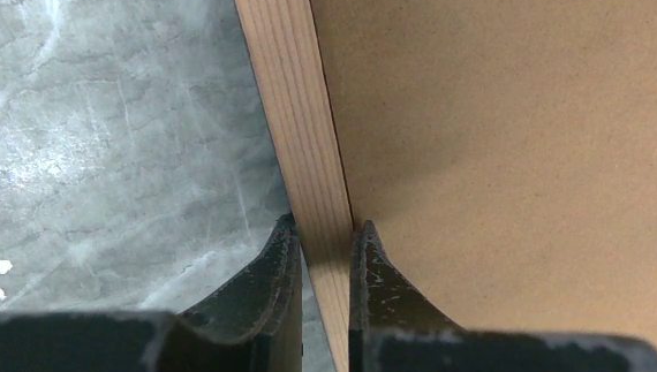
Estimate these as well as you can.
Q: What's the z-distance of the spot at pixel (87, 108) from the camera, in m? Return JSON.
A: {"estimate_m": 0.12}
Q: Figure out whether the spot at pixel (473, 2) or the spot at pixel (121, 266) is nearer the camera. Return JSON.
A: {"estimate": "spot at pixel (473, 2)"}
Q: How far from the camera would you say the spot at pixel (650, 253) is, in m? Return JSON.
A: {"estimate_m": 0.20}
Q: Compute the depth of the spot at pixel (60, 266) in camera coordinates. Report lengths in m. Return JSON.
A: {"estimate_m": 0.14}
Q: Depth of the spot at pixel (180, 219) from the viewer, in m? Return JSON.
A: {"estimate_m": 0.15}
Q: The spot at pixel (198, 111) — depth, in m? Return JSON.
A: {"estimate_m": 0.13}
Q: Please determine how far apart the spot at pixel (60, 266) and the spot at pixel (650, 253) are. Report lengths in m. Return JSON.
A: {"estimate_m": 0.22}
